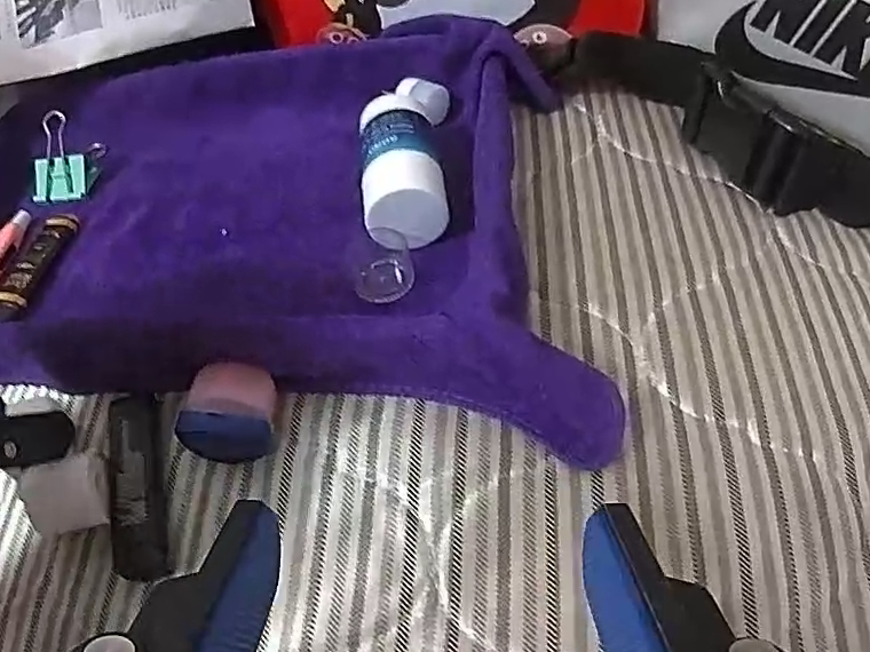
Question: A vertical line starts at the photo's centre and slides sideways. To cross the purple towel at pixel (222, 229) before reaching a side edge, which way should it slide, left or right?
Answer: left

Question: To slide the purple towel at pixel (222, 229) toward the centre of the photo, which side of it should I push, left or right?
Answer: left

